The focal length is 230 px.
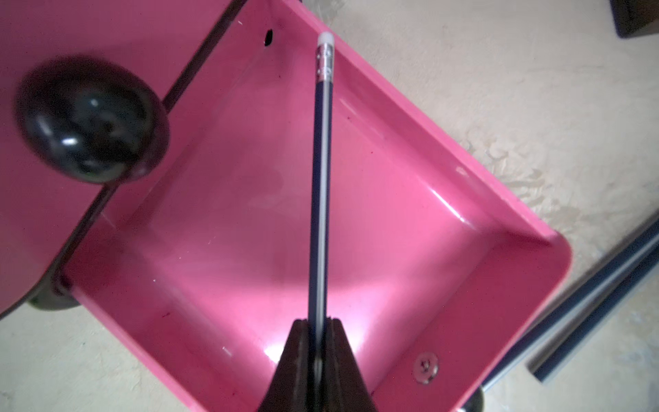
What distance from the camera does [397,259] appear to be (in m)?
0.141

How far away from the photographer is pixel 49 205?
0.076 metres

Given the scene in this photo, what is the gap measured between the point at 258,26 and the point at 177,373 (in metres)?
0.172

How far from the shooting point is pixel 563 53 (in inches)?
5.59

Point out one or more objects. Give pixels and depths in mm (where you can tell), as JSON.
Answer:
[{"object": "navy pencil", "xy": [321, 178]}, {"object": "open drawer", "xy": [409, 231], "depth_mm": 141}]

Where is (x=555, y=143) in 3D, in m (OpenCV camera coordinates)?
(0.142, -0.033, 0.140)

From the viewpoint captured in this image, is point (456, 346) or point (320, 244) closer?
point (320, 244)

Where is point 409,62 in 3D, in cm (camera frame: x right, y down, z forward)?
(5.5, -8.2, 14.6)

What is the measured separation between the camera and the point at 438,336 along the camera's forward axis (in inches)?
4.96

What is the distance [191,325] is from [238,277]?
37 millimetres

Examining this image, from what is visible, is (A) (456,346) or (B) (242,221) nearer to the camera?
(A) (456,346)

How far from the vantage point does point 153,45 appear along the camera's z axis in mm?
76

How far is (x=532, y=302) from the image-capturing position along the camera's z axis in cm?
9.7

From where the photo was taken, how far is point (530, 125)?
0.463 ft

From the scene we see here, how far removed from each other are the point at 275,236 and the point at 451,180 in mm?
107

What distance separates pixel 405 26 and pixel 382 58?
0.078ft

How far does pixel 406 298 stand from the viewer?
0.459 feet

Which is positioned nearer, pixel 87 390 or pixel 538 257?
pixel 538 257
